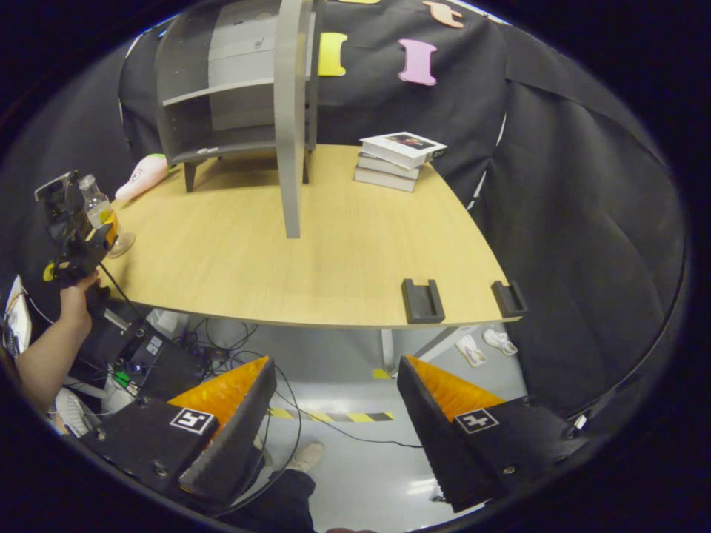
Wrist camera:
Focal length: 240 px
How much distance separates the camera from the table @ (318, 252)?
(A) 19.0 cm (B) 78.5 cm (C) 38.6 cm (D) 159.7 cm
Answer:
C
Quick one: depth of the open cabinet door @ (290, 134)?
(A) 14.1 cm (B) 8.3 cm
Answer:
A
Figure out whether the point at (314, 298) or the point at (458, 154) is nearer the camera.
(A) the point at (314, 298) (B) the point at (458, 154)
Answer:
A
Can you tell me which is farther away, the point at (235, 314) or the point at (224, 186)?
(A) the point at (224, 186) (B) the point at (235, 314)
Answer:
A
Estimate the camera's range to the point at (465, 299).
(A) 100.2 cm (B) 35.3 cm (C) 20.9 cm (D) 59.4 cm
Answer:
B
